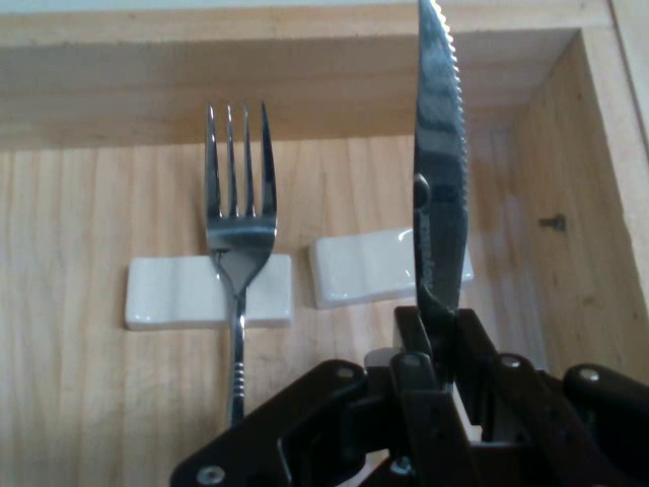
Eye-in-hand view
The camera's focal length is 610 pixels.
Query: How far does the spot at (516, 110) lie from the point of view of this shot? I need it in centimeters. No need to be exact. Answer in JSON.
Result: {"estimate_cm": 30}
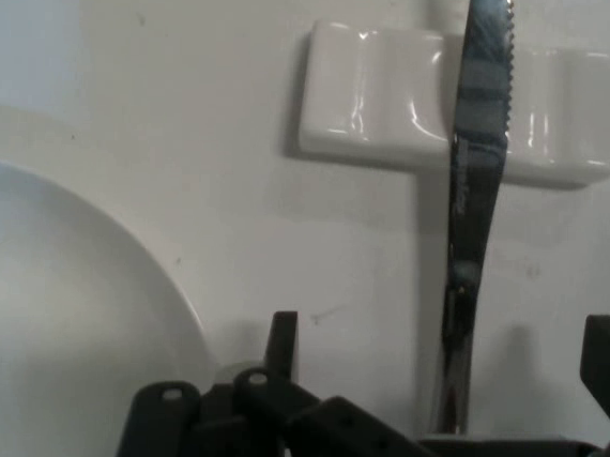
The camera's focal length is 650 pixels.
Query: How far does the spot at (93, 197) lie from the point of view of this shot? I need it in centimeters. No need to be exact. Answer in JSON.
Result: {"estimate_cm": 23}
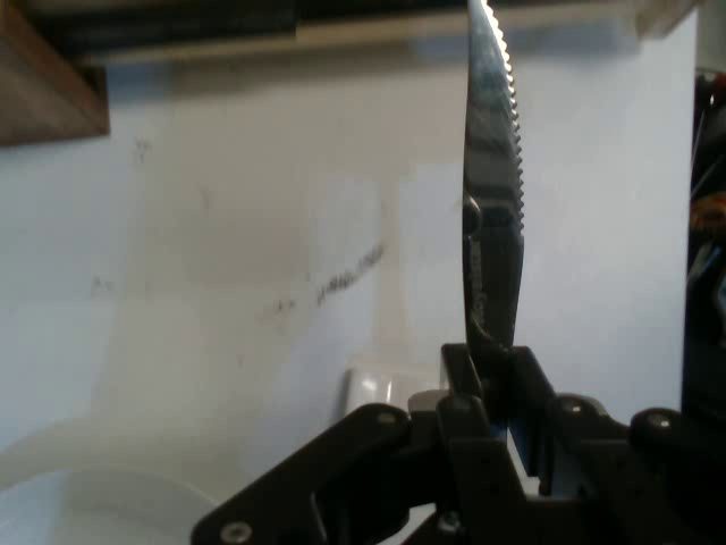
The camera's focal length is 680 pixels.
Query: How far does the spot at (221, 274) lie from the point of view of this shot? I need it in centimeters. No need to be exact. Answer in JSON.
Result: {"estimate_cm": 37}
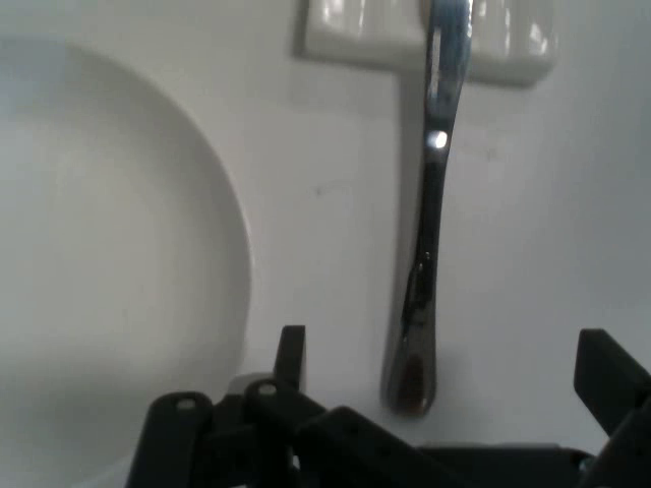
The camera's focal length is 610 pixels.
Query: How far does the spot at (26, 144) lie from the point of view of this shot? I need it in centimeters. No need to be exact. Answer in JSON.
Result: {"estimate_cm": 25}
